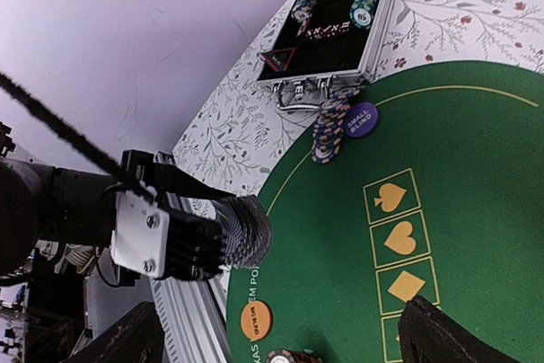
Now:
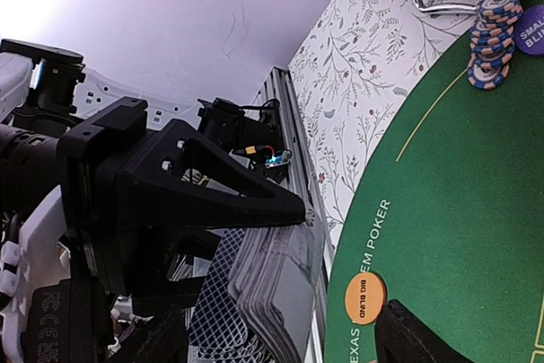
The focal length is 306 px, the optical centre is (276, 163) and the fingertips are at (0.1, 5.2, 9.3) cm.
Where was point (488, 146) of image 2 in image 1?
[327, 200]
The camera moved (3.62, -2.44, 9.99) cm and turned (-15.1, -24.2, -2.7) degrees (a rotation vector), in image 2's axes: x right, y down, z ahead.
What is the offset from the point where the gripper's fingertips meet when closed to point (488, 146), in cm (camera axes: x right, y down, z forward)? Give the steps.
Same point in image 1: (327, 200)
Lens distortion: too large to triangulate
Depth ≈ 18.7 cm
Right of the camera ≈ 15.5 cm
Down from the camera ≈ -1.3 cm
From the fingertips = (right, down, depth) - fingertips = (15.5, -1.3, 18.7) - (0.1, 5.2, 9.3) = (15.4, -6.5, 9.4) cm
Between the fingers? no
